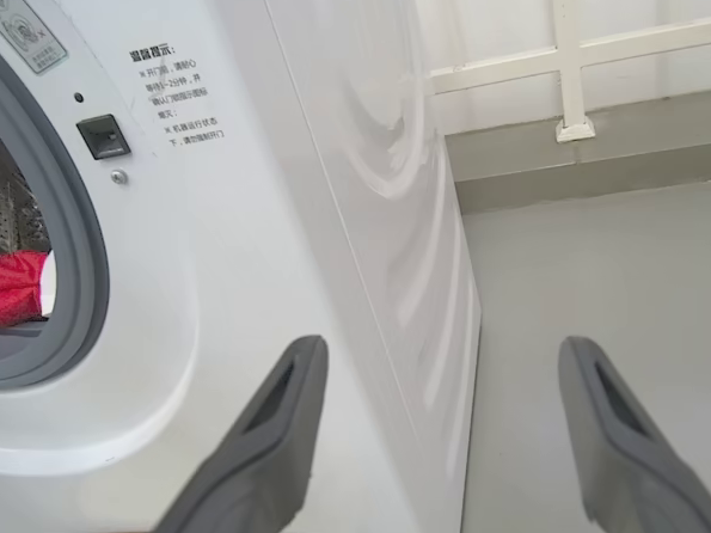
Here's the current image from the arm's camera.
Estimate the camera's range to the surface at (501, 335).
I'd estimate 81.5 cm.

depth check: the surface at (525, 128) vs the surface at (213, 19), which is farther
That would be the surface at (525, 128).

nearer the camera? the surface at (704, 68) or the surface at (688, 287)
The surface at (688, 287).

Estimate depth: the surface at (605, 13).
Depth: 106.1 cm.

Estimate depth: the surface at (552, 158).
Close to 107.2 cm.

